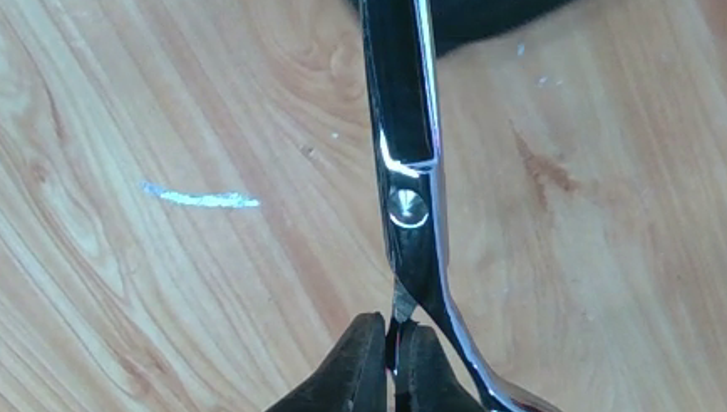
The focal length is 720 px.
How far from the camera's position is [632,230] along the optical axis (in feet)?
0.696

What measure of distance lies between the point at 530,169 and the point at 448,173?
0.078 feet

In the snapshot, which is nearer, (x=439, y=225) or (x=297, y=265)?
(x=439, y=225)

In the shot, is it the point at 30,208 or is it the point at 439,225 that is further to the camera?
the point at 30,208

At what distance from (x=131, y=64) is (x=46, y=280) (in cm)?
7.3

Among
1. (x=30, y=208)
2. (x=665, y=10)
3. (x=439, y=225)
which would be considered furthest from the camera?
(x=30, y=208)

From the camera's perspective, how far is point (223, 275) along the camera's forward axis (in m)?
0.221

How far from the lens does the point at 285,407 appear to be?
97 millimetres

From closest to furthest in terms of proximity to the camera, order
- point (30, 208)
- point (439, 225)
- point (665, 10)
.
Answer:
point (439, 225) < point (665, 10) < point (30, 208)

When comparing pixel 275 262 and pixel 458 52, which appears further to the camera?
pixel 275 262

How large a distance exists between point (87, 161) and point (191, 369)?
0.072 metres

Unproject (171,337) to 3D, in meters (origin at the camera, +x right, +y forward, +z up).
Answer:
(-0.060, 0.229, -0.042)

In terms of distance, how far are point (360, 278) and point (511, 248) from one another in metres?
0.047

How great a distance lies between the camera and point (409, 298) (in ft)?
0.445

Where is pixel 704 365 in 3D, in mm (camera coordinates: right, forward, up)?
(114, 229, -53)

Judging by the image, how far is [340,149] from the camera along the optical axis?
0.676ft

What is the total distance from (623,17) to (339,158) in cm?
8.7

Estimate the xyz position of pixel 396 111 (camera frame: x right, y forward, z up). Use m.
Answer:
(0.006, 0.120, 0.016)

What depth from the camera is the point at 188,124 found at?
0.671ft

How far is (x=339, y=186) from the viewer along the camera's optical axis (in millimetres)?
210

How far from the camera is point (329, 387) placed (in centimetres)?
10.4

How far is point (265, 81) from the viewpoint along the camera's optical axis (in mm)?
200

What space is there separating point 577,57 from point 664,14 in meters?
0.025
